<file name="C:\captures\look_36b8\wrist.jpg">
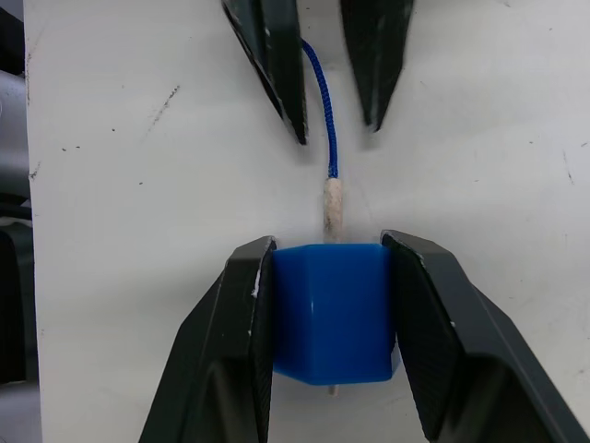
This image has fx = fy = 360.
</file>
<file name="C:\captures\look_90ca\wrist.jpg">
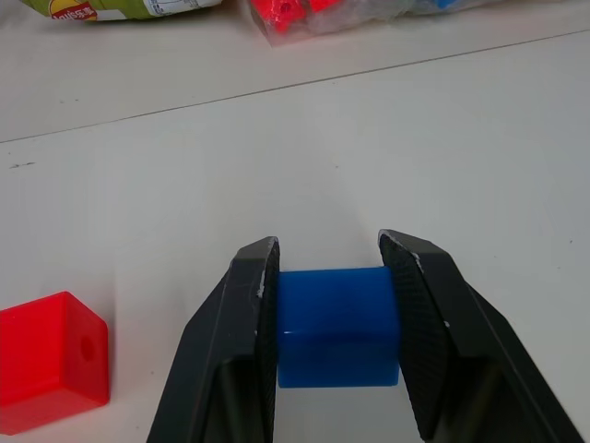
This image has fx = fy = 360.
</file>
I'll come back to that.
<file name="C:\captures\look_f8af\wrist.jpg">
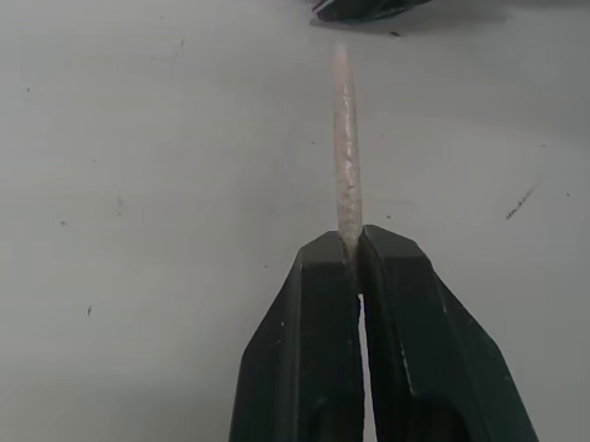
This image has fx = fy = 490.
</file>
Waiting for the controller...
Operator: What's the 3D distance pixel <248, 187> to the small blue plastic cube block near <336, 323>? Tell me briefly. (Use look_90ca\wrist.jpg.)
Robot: It comes to 104 mm.
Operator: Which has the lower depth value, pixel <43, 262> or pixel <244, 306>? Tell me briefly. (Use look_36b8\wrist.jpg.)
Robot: Pixel <244, 306> is closer.
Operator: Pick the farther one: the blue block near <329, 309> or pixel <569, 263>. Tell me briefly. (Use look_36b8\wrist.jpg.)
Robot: Pixel <569, 263> is deeper.
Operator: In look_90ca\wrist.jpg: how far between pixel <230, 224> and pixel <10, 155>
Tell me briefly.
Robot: Straight line: 133 mm.
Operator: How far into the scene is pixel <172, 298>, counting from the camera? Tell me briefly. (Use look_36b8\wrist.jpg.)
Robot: Around 100 mm.
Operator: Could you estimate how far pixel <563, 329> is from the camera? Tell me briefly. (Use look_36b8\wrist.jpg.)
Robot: Maybe 102 mm.
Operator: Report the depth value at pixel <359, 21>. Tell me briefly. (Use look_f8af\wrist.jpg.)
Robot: I'd estimate 185 mm.
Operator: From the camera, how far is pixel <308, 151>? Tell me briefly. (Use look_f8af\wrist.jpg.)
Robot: Looks like 161 mm.
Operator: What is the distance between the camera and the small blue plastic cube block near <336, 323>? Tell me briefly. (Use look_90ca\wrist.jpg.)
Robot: 76 mm, roughly.
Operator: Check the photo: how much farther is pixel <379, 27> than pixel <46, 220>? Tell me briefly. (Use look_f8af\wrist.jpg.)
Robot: Estimated 37 mm.
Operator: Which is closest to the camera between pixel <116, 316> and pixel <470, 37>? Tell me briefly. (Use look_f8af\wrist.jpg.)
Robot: Pretty sure it's pixel <116, 316>.
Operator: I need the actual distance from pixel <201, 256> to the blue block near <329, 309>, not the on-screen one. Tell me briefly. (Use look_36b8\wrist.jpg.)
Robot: Roughly 44 mm.
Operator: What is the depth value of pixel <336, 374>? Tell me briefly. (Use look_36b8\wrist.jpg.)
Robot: 74 mm, roughly.
